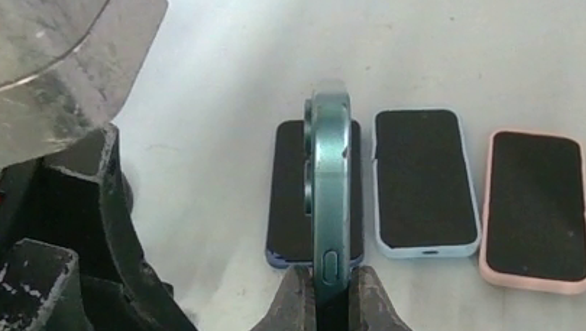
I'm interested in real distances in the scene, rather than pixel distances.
straight-line distance the spot at pixel (130, 46) to the spot at pixel (23, 291) = 48 mm
straight-line distance the spot at pixel (580, 260) to the spot at pixel (97, 22) = 404 mm
straight-line distance the spot at pixel (77, 299) to the spot at pixel (19, 114) = 50 mm
the spot at pixel (28, 15) depth = 73 mm
the spot at pixel (97, 22) camera depth = 85 mm
nearer item, the spot at pixel (77, 299) vs the spot at pixel (130, 46) = the spot at pixel (130, 46)
estimated depth of the spot at pixel (580, 260) = 411 mm
